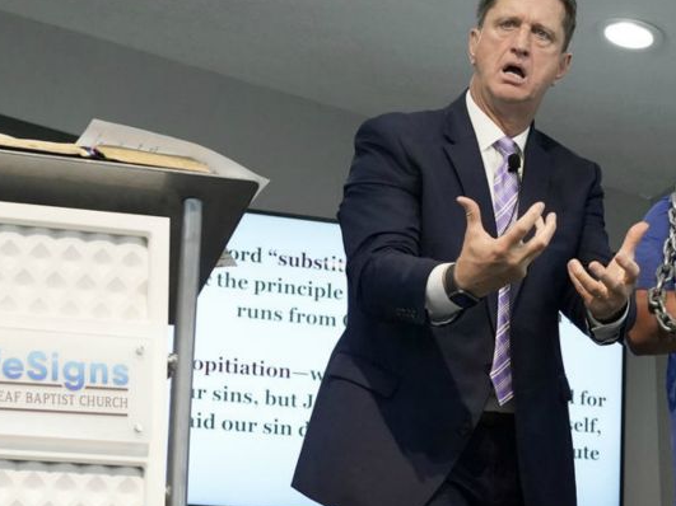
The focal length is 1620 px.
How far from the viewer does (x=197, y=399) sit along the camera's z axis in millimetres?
5918

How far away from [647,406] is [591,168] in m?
4.00

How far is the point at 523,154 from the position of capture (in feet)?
8.89

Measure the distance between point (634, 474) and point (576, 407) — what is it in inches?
16.2

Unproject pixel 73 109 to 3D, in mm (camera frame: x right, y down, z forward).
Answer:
(-1015, -549, 6196)

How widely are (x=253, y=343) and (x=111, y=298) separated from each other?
13.1ft

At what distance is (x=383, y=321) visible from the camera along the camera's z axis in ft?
8.09

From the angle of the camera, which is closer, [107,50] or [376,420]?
[376,420]

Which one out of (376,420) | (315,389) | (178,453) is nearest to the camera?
(178,453)

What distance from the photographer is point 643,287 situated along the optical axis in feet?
9.10

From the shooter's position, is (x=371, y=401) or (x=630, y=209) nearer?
(x=371, y=401)

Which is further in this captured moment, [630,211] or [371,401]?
[630,211]

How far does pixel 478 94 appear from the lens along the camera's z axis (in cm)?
275

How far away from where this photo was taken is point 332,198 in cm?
640

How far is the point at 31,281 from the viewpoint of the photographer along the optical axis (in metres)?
2.04

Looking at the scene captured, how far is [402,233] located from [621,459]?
4.05m

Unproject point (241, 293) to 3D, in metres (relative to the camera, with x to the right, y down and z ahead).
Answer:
(-0.36, 0.15, 6.06)

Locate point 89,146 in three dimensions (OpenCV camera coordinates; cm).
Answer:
(-34, -14, 219)

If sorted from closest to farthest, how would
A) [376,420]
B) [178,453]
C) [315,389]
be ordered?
[178,453] < [376,420] < [315,389]

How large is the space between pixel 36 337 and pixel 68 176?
0.75 feet

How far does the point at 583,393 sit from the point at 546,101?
46.2 inches

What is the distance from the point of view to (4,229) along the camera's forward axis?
6.71ft

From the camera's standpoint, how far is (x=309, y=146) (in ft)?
21.1
